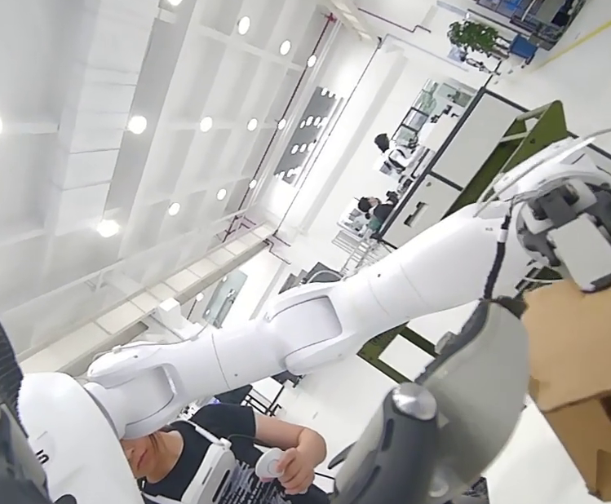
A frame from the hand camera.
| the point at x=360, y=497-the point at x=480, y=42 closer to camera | point at x=360, y=497 |
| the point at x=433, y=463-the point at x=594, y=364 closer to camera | point at x=433, y=463 |
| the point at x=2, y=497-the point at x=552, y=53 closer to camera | point at x=2, y=497 |
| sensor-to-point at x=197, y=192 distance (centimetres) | 628.8 |
